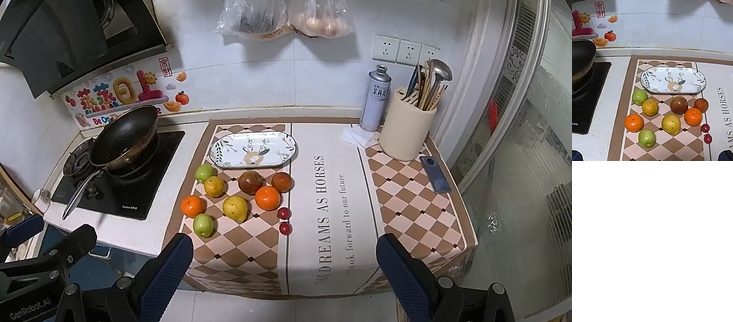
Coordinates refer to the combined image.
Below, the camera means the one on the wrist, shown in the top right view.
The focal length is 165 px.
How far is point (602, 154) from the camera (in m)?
0.508
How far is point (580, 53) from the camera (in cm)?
69.6
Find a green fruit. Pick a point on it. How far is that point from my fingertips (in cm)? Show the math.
Where the fingertips would meet: at (649, 145), depth ≈ 13.1 cm
Green fruit: at (646, 137), depth ≈ 49.9 cm
Ahead = object depth - fingertip depth = 49.9 - 13.1 = 36.8 cm
Right of the fingertips ≈ -0.7 cm
Down from the fingertips ≈ 7.2 cm
Straight-line distance = √(ahead² + right² + down²) = √(36.8² + (-0.7)² + 7.2²) = 37.5 cm
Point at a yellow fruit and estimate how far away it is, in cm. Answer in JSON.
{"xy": [671, 124], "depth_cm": 52.1}
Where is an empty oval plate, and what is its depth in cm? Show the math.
Location: (672, 80)
Edge pixels: (640, 80), (706, 81)
Apparent span = √((706 - 640)² + (81 - 80)²) = 66 px
Physical span ≈ 28.6 cm
Distance from the camera = focal length × physical span / apparent span = 165 × 28.6 / 66 = 71.5 cm
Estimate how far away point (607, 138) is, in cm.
54.6
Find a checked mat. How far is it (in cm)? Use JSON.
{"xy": [661, 157], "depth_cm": 50.1}
